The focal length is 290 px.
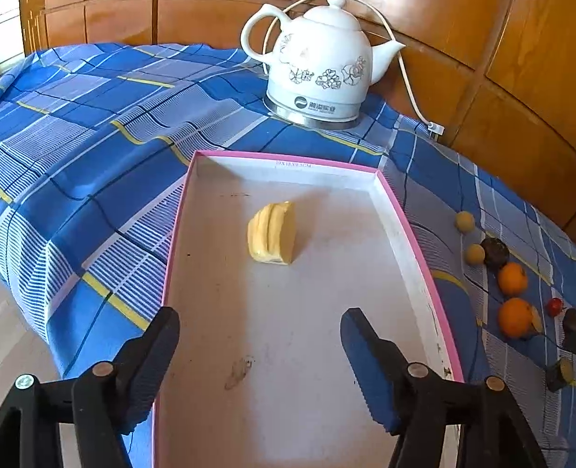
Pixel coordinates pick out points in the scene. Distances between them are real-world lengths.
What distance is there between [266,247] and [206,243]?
0.049 metres

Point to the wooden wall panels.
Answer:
(496,2)

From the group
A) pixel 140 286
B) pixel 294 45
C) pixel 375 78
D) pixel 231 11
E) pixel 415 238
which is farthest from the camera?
pixel 231 11

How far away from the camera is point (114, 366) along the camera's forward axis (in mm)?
66

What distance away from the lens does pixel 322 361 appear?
6.83 inches

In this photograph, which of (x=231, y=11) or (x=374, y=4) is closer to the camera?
(x=374, y=4)

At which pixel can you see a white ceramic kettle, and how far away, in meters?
(319, 63), 0.319 meters

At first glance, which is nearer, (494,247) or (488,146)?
(494,247)

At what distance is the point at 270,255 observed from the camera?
0.663 ft

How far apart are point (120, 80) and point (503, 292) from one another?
26.22 inches

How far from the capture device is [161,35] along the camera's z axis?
57.8 cm

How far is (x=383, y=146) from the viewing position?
39.0 cm

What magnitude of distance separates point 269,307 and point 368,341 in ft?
0.361

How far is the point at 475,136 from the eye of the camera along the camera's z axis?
45.6cm

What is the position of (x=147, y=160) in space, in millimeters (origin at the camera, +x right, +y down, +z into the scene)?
(-133, -71, 245)

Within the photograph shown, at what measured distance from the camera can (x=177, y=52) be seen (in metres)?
0.541

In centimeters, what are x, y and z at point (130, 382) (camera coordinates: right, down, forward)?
(-4.2, 4.1, 6.3)

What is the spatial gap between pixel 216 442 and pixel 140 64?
2.143 ft

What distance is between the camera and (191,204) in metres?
0.228
